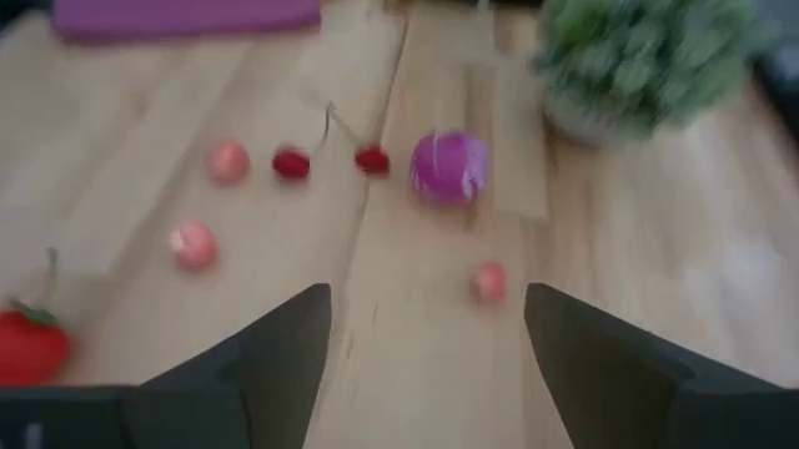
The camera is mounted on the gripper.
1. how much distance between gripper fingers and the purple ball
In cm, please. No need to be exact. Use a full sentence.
The purple ball sits 17 centimeters from the gripper's fingertips.
